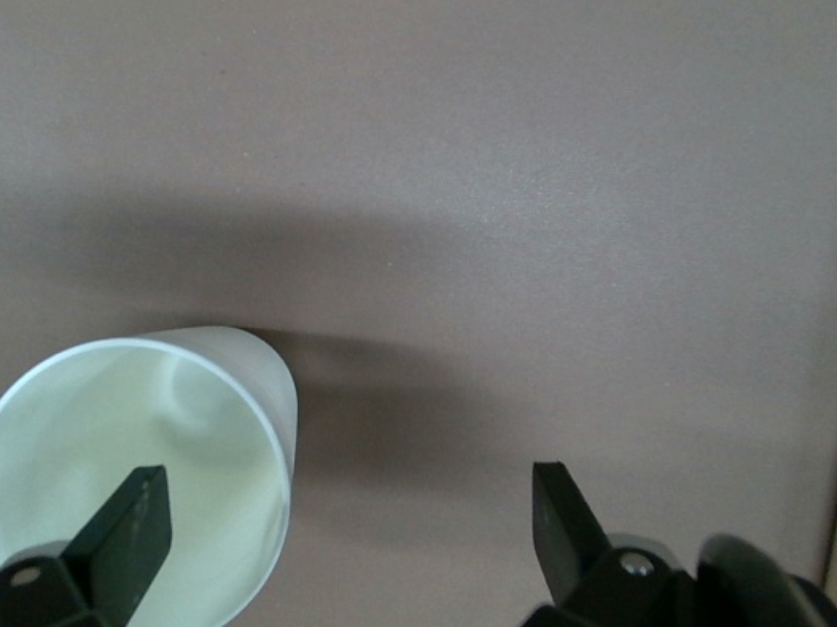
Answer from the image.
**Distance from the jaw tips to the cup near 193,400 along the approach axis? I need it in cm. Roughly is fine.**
6 cm

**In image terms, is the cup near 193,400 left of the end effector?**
yes

